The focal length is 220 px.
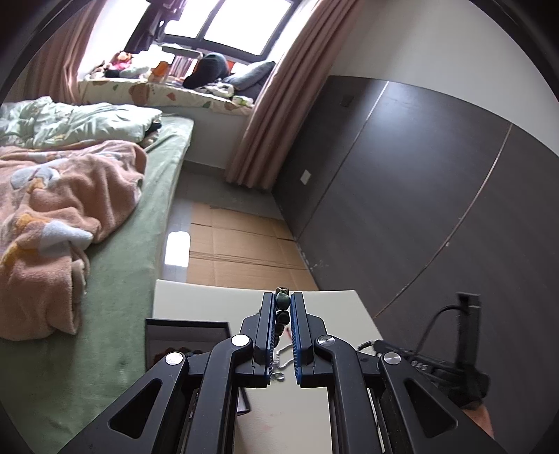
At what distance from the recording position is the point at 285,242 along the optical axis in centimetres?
139.4

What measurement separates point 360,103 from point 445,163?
691mm

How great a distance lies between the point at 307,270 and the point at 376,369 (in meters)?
1.206

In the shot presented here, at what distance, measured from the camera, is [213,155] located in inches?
62.34

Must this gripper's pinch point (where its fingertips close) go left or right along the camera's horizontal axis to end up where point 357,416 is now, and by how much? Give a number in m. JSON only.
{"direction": "right", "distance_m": 0.022}

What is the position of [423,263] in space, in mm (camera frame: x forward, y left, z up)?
(661, -519, -76)

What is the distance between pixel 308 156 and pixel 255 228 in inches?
25.23

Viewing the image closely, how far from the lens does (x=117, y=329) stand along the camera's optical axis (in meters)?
0.209

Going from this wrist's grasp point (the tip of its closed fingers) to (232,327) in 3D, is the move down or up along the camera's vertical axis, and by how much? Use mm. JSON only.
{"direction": "down", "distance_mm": 94}

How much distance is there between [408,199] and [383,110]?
0.532 meters

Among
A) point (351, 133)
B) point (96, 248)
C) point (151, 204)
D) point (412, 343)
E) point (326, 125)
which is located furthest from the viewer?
point (326, 125)

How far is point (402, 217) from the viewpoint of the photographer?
770mm

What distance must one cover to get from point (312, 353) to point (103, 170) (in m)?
0.481

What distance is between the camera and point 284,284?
1.092 m

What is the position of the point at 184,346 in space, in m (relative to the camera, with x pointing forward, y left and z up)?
(0.232, 0.122, -0.133)

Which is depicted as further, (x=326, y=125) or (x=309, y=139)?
(x=309, y=139)

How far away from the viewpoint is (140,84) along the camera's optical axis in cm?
98.0

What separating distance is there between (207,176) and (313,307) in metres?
1.564

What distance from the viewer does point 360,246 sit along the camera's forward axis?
3.124 feet

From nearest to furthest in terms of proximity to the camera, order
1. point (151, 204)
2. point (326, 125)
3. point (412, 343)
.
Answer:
1. point (151, 204)
2. point (412, 343)
3. point (326, 125)

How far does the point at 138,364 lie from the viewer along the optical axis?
0.634 feet

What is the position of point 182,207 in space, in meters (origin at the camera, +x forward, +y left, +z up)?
(1.215, 0.608, 0.220)

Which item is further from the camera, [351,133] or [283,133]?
[283,133]

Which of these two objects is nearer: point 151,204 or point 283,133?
point 151,204

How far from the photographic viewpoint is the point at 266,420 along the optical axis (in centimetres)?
20.7

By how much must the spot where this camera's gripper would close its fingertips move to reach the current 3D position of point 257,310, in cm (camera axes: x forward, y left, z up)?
(22.2, 4.0, -8.0)

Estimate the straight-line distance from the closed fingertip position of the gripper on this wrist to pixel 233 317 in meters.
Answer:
0.221
